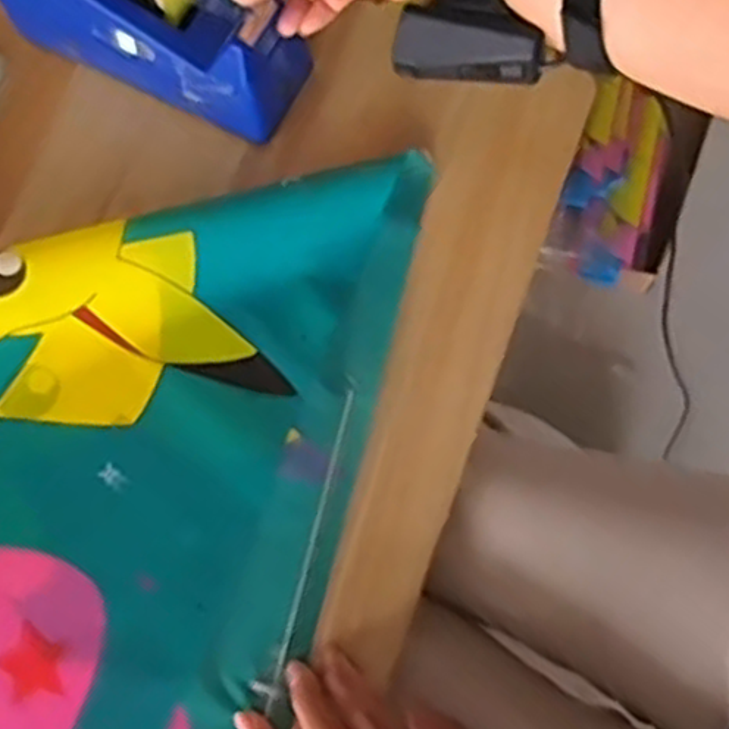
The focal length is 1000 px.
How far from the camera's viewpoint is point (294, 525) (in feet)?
2.00

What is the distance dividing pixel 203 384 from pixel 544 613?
24.9 centimetres

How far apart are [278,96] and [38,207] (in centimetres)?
18.0

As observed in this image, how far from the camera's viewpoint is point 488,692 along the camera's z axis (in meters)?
0.59

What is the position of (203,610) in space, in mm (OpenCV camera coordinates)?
(-93, 142, 601)

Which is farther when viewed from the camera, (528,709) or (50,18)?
(50,18)

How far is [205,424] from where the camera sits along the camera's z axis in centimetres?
62.8

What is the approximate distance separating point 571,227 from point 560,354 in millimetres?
145

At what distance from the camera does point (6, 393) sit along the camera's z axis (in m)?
0.64

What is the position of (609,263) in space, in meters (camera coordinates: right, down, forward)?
(0.266, -0.110, 1.075)

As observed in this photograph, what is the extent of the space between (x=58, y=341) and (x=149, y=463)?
0.10 meters

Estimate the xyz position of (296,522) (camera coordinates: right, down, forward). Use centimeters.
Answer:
(-4.0, 9.4, 61.1)

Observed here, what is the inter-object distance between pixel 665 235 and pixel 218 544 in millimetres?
675

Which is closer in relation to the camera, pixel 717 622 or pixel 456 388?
pixel 717 622

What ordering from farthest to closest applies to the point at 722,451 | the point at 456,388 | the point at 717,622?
the point at 722,451, the point at 456,388, the point at 717,622

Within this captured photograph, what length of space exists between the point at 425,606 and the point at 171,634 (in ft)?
0.51

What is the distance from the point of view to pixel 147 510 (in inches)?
24.28

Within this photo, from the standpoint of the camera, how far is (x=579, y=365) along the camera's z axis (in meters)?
1.12

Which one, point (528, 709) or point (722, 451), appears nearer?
point (528, 709)

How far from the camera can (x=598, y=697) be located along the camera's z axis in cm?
62.9

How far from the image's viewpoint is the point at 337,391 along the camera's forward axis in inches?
24.57

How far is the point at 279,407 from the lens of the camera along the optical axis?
2.056ft

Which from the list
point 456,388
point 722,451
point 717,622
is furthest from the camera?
point 722,451
